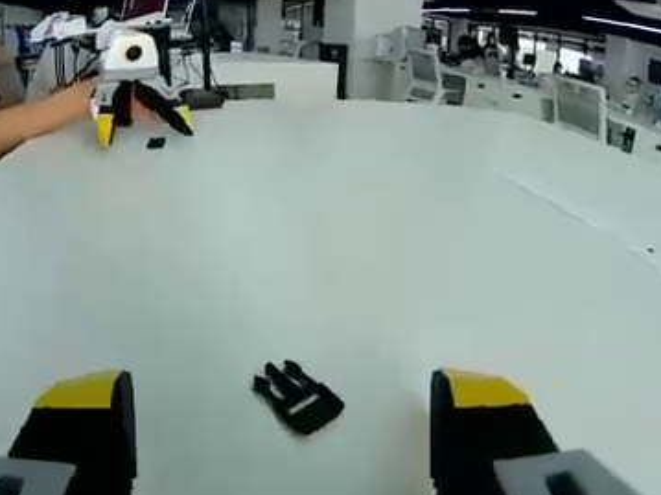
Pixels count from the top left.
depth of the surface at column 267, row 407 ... 139 mm
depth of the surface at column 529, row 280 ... 244 mm
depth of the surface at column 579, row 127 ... 1964 mm
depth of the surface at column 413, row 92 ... 3534 mm
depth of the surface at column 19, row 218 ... 231 mm
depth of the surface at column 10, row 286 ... 165 mm
